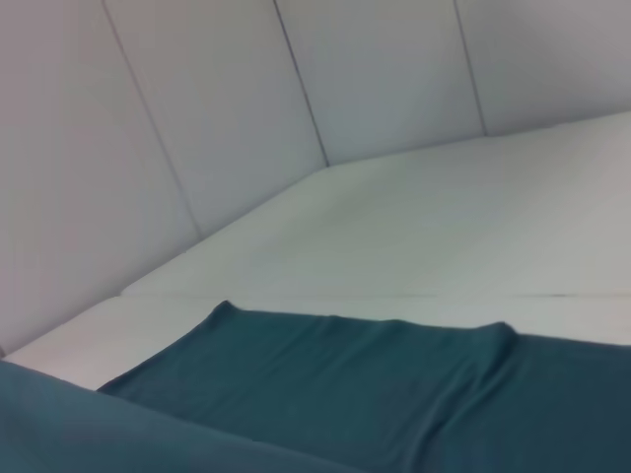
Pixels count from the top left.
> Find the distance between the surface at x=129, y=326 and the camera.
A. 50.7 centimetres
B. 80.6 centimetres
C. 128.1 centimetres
B
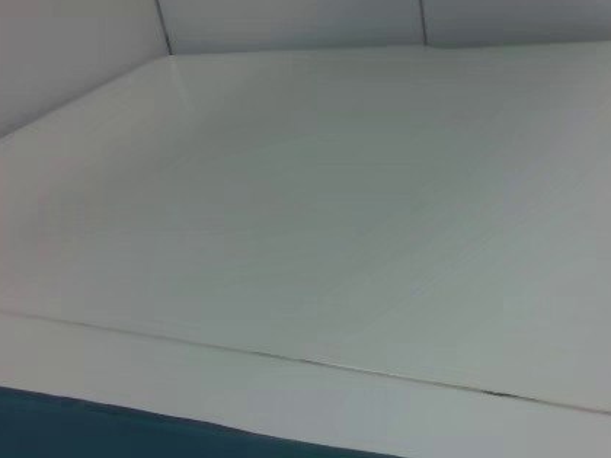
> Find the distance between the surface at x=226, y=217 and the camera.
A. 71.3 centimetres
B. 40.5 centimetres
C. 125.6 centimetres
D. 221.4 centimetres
A
